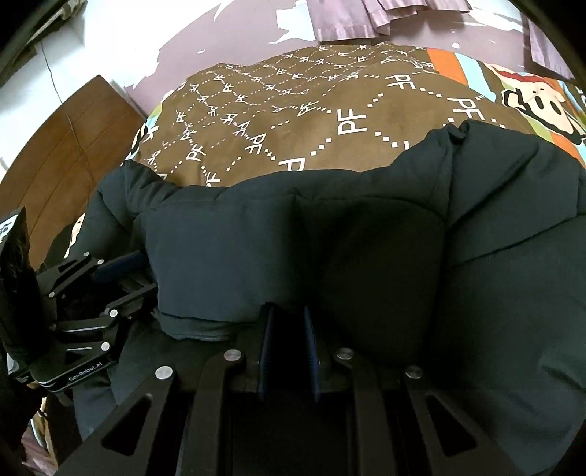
Operator: What is the true 3D distance from the spot at 350,245 to the spot at 165,82?
A) 2448 millimetres
B) 5297 millimetres
C) 11461 millimetres
D) 1131 millimetres
Robot: D
Operator: What's the as-the-crow-flies distance from the spot at 279,307 to the spot at 157,373?
A) 31 millimetres
B) 141 millimetres
C) 67 millimetres
Robot: C
Operator: The spot at 213,106 from the spot at 143,390, distance?
A) 285 millimetres
B) 937 millimetres
C) 1699 millimetres
D) 517 millimetres
Robot: D
Operator: Is distance camera to the spot at 392,93 smaller than 400 millimetres?
A) Yes
B) No
Robot: A
